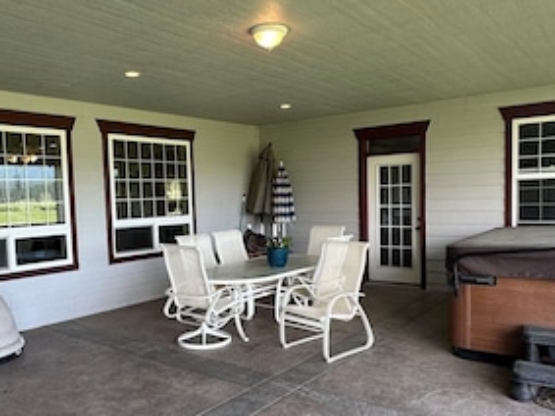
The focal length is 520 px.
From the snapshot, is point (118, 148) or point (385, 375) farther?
point (118, 148)

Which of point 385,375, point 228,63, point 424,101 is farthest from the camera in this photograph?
point 424,101

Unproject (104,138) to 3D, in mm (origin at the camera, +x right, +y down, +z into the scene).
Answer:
(-2223, -872, 6566)

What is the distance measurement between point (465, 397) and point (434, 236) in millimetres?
3769

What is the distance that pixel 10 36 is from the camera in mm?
3792

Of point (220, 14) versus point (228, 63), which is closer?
point (220, 14)

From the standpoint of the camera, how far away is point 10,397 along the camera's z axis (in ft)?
12.3

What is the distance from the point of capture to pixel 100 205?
6.52 metres

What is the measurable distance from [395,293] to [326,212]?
172 cm

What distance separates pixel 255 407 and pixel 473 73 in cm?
413

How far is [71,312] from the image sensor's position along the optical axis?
6145mm

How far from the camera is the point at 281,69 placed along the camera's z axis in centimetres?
515

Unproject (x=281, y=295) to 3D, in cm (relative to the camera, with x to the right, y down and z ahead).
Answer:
(2, 90, 527)

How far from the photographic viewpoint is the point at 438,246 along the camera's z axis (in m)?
7.23

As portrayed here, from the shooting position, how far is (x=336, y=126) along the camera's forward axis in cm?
809

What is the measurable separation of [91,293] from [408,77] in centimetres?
453

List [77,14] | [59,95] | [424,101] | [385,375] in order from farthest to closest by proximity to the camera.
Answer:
[424,101], [59,95], [385,375], [77,14]

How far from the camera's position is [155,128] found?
715 centimetres

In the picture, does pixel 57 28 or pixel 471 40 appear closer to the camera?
pixel 57 28

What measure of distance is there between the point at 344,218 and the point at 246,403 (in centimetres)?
482

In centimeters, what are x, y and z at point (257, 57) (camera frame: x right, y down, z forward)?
(-19, -132, 468)

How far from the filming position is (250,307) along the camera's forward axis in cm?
589

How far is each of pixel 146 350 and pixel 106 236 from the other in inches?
85.9
